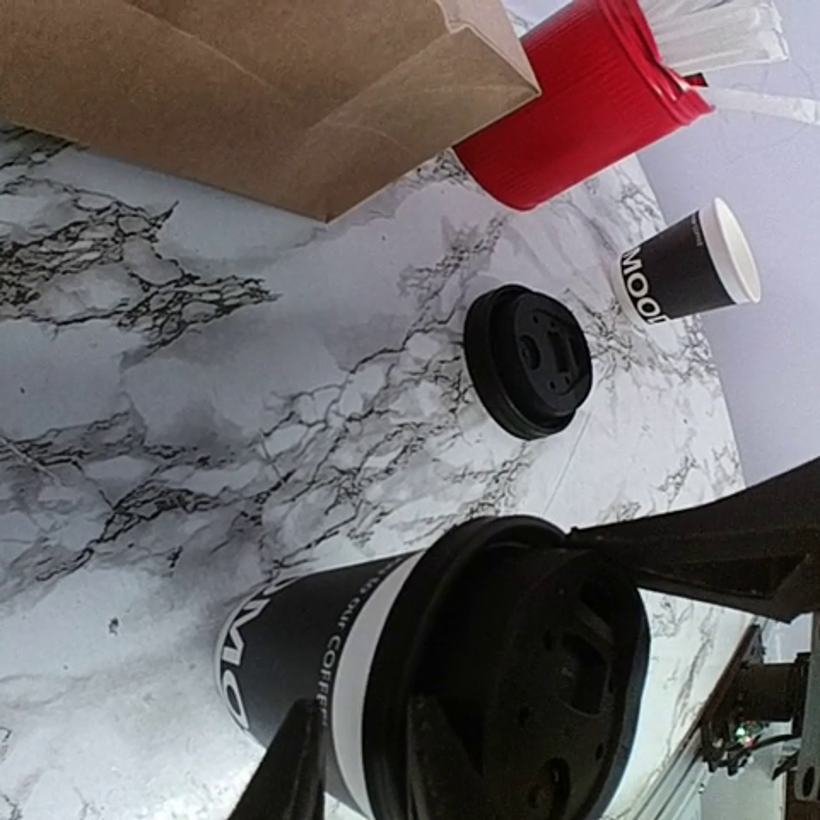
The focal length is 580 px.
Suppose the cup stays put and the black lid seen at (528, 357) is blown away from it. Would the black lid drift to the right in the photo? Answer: no
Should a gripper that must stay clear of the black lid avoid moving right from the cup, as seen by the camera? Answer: no
